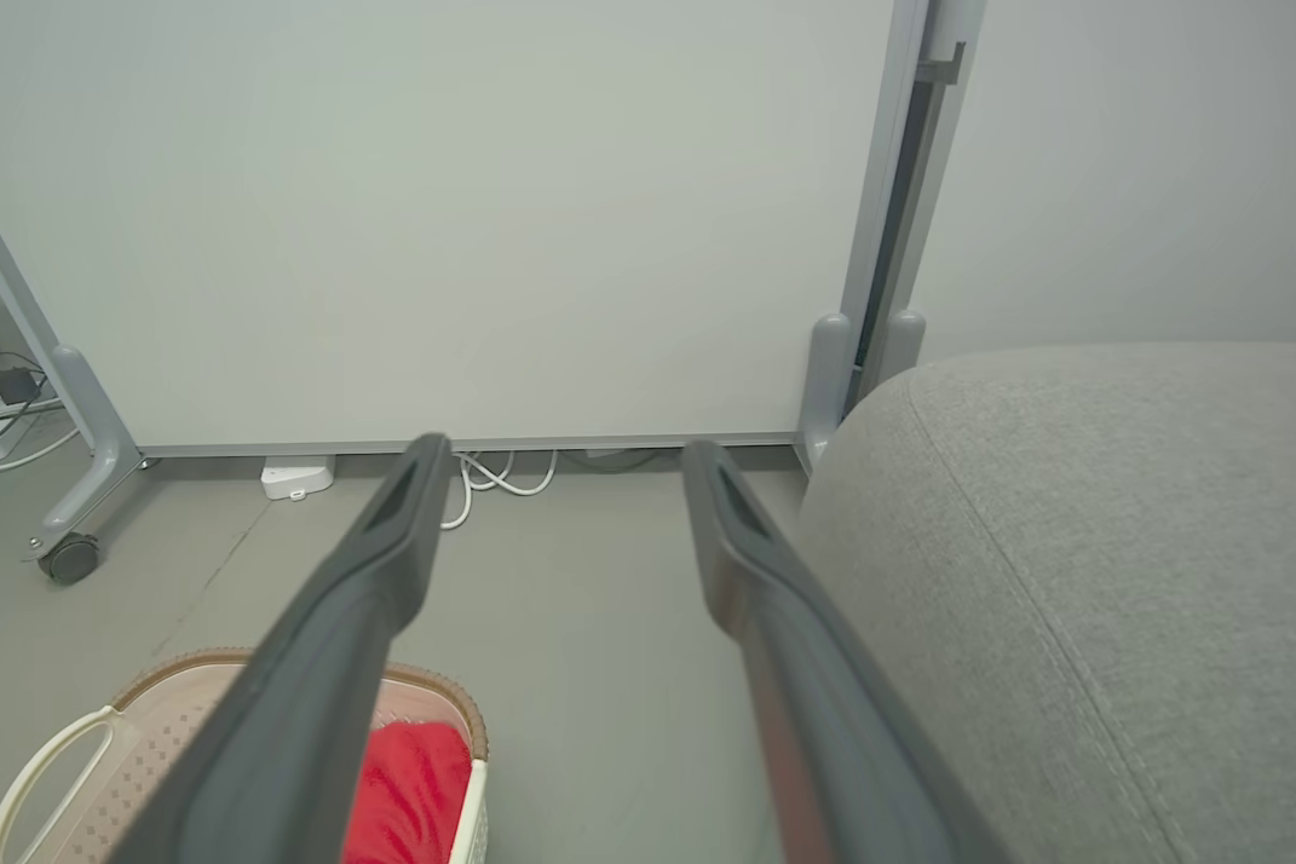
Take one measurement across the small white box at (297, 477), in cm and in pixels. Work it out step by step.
Physical size ~ 9.9 cm
Endpoints: (260, 479), (333, 477)
Apparent size = sqrt((333 - 260)**2 + (479 - 477)**2) = 73 px
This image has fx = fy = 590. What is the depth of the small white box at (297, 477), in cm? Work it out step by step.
Depth = focal length * physical size / apparent size = 590 * 9.9 / 73 = 80.0 cm
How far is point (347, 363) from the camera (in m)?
0.73
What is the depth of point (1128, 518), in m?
0.23
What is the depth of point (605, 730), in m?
0.54
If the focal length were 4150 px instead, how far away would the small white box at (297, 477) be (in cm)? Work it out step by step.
Depth = focal length * physical size / apparent size = 4150 * 9.9 / 73 = 562.8 cm
